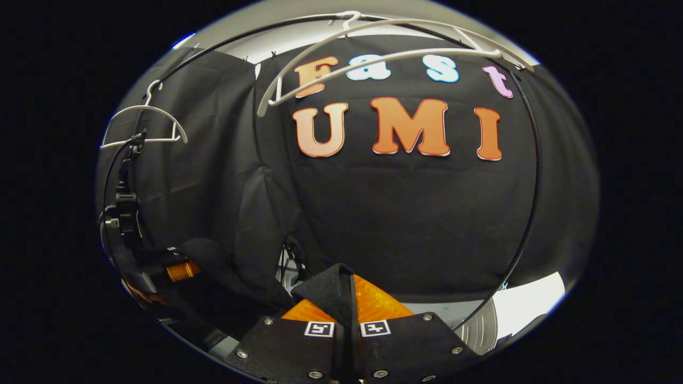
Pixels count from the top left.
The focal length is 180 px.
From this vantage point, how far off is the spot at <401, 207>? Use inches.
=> 32.1 in
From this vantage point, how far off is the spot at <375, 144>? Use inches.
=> 30.8 in
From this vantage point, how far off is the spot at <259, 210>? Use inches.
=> 37.9 in
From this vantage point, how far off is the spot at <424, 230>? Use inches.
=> 31.5 in
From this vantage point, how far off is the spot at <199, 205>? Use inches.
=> 30.9 in
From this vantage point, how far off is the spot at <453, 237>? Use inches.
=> 29.6 in
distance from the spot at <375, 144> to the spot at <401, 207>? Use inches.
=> 14.6 in
